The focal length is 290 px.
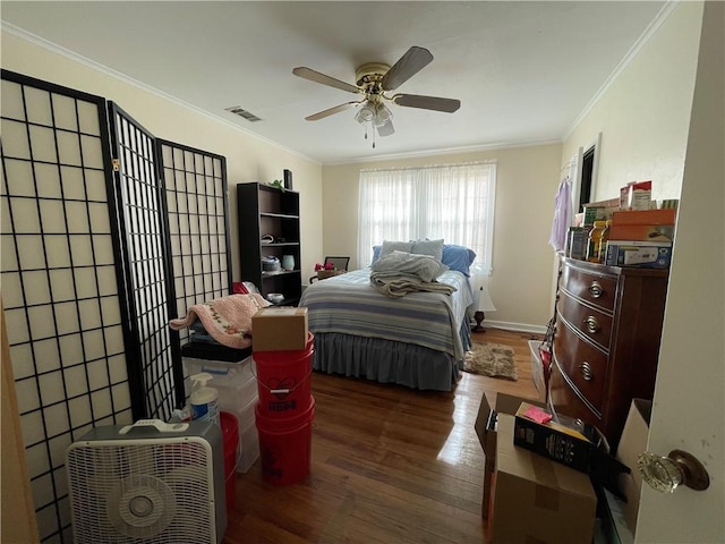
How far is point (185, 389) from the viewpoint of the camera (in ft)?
6.62

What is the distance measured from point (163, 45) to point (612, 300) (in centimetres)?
269

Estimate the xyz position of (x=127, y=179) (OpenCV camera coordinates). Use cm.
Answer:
(-113, -44, 140)

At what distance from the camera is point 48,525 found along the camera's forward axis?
113 cm

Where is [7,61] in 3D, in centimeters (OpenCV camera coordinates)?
(-191, -113, 157)

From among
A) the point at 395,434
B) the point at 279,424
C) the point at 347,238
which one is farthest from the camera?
the point at 347,238

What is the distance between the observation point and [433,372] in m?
2.27

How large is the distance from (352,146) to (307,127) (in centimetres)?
85

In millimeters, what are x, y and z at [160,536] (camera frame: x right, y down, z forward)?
(-743, 972, 1070)

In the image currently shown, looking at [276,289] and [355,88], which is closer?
[355,88]

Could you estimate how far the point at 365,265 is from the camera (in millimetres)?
4621

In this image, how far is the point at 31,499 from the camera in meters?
0.76

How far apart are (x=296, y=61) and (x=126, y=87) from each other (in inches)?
51.2

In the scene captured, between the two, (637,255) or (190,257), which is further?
(190,257)

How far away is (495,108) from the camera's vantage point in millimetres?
2652

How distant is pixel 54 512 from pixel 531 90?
3691mm

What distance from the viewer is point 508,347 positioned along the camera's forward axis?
3.30 m

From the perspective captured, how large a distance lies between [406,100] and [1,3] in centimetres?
214

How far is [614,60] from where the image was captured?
1876 millimetres

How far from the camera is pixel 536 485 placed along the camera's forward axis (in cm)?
97

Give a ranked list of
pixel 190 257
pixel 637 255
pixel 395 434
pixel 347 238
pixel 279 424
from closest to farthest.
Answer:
pixel 637 255 < pixel 279 424 < pixel 395 434 < pixel 190 257 < pixel 347 238

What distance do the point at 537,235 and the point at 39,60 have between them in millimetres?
4601

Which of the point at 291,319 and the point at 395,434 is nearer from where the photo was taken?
the point at 291,319
